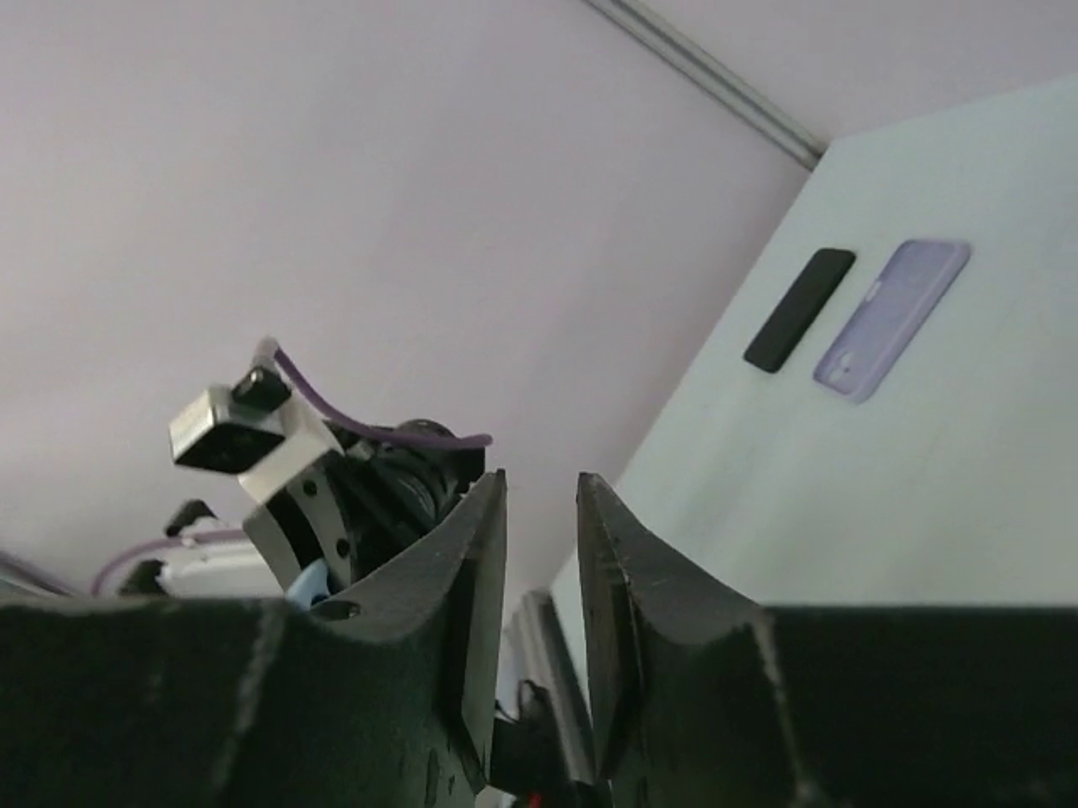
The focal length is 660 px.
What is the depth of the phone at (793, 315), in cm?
67.4
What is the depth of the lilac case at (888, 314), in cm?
53.4
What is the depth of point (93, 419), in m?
0.822
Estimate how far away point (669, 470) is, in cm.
78.7
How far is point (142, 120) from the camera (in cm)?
75.5
